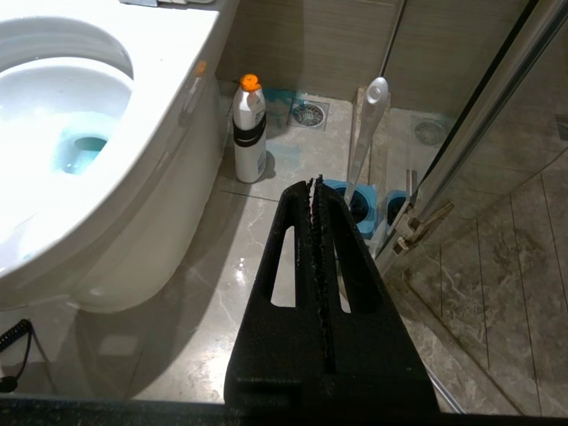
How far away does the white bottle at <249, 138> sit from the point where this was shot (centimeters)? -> Estimated at 74.4 centimeters.
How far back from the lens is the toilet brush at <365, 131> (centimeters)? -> Looks like 48.5 centimeters.
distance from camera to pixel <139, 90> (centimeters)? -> Close to 45.5 centimeters.
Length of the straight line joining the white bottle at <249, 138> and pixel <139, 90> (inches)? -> Looks like 12.1 inches.
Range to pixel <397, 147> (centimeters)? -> It's 91.5 centimeters away.
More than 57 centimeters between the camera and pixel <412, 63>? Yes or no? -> Yes.
